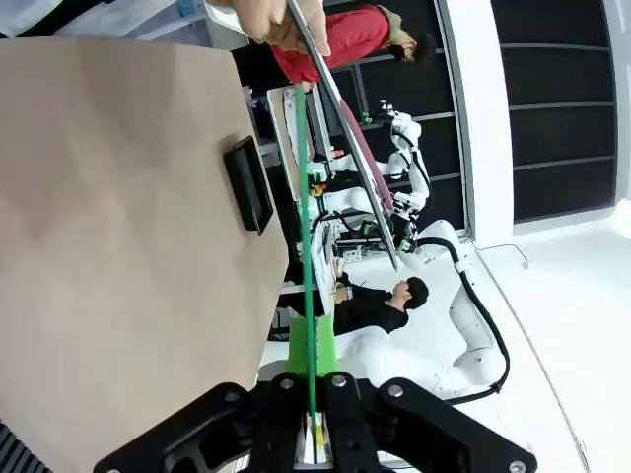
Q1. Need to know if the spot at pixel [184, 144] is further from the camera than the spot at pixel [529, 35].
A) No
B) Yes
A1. A)

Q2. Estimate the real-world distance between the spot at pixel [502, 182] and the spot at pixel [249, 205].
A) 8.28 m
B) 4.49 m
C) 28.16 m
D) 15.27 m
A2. B)

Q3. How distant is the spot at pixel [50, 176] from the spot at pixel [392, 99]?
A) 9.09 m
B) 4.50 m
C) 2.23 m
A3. B)

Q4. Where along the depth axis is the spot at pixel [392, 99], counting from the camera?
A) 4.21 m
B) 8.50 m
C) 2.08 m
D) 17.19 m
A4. A)

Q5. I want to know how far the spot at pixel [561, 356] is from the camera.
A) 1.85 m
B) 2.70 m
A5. B)

